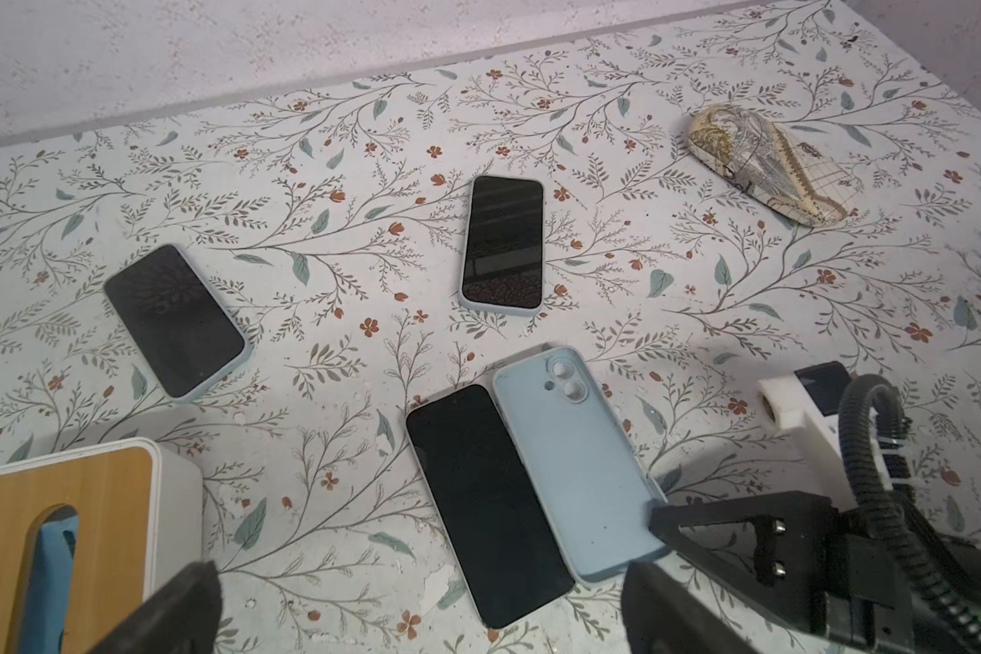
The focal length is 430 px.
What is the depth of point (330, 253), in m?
0.408
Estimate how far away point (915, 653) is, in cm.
19.0
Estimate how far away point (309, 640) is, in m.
0.274
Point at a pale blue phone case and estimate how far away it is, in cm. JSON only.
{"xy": [596, 491], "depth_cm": 30.2}
